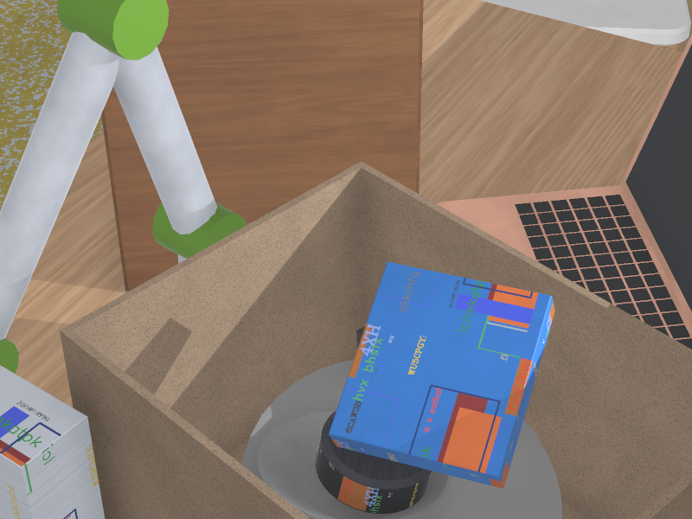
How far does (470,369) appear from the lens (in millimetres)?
1009

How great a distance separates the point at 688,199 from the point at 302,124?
0.377 meters

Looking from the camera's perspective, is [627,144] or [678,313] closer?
[678,313]

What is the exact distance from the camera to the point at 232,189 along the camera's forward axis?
4.409 ft

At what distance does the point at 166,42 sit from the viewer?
1.245 meters

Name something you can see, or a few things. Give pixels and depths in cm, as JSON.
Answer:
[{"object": "box", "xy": [444, 374], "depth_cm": 101.2}]

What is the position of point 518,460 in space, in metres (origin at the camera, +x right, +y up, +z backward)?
(0.133, -0.155, -1.121)

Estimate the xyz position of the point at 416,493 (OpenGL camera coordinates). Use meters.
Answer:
(0.050, -0.167, -1.038)

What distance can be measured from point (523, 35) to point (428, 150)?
0.282 meters

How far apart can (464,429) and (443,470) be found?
0.034 m

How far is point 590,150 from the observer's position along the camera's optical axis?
159.4cm

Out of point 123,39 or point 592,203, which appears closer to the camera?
point 123,39

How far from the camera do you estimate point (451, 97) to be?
5.525ft

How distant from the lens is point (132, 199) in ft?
4.405

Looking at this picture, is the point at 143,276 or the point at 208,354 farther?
the point at 143,276

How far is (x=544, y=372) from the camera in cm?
113.0

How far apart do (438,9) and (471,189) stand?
396 millimetres

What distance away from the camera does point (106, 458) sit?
107.4cm
